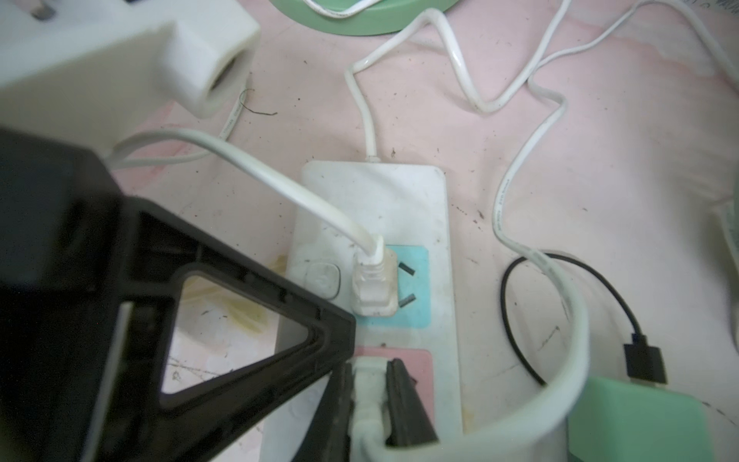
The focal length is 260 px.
### Tell me which of the desk @ (620, 168) and the surface at (199, 254) sits nearer to the lens.
The surface at (199, 254)

### Estimate the distance from the camera to the power strip @ (400, 200).
Approximately 147 millimeters

### What's the spatial distance between the desk @ (620, 168) and the surface at (199, 254)?
Approximately 238 millimeters

### I wonder if the surface at (598, 115) is further away from the camera than the blue socket @ (415, 315). (Y/N)
Y

### I wonder if the gripped plug @ (366, 400) is further away from the camera than the surface at (431, 64). (Y/N)
N

### what is distance of the surface at (409, 107) to the camera
Approximately 185 millimeters

